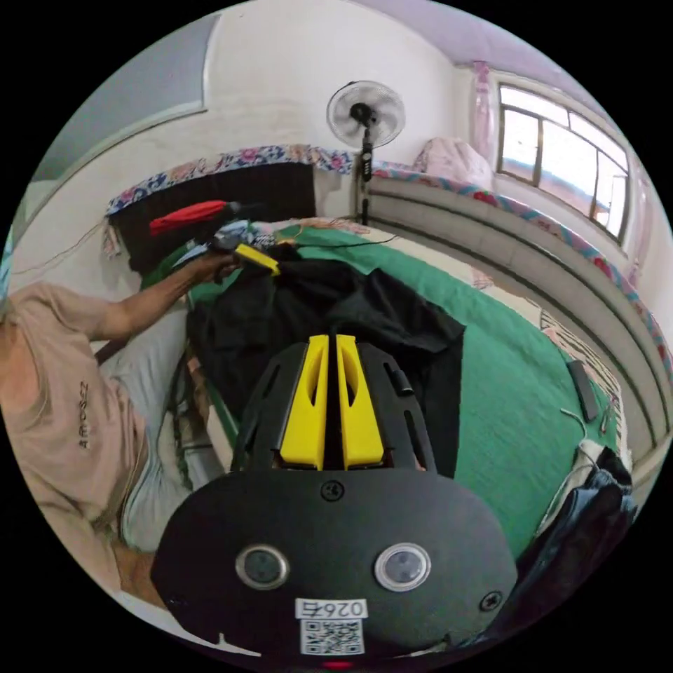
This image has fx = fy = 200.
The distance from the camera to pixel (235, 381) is 32.4 cm.
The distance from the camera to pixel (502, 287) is 59.4 cm.
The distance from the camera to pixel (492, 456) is 22.5 cm.
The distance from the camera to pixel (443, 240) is 117.1 cm.
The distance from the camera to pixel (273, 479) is 4.6 cm.
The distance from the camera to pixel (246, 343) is 36.2 cm.
